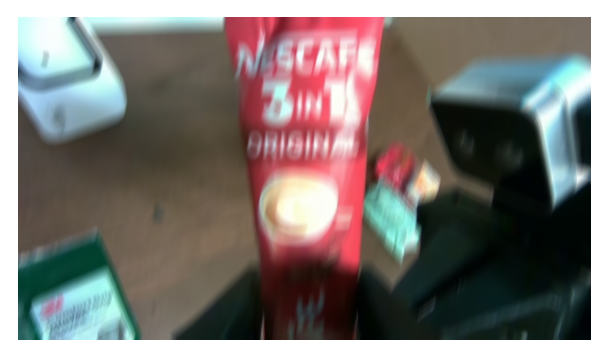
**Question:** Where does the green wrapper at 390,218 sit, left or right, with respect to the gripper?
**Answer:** Right

